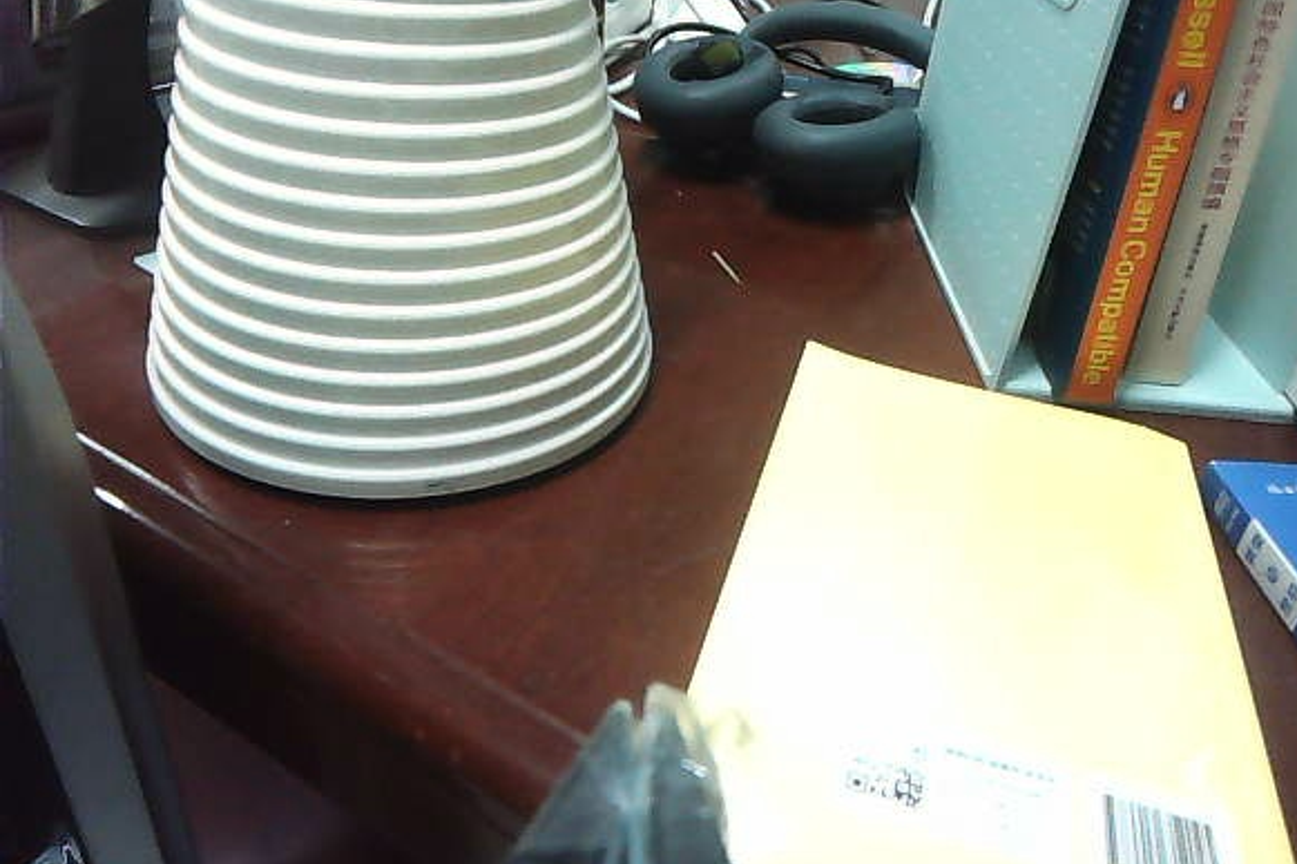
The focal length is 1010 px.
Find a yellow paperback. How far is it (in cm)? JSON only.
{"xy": [983, 626], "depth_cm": 27.0}
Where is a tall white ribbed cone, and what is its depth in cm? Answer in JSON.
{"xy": [391, 132], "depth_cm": 26.8}
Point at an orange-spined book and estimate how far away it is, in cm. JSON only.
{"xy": [1173, 110], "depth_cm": 32.7}
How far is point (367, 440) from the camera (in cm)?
29.0
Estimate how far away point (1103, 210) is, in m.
0.352
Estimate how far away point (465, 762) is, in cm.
23.6
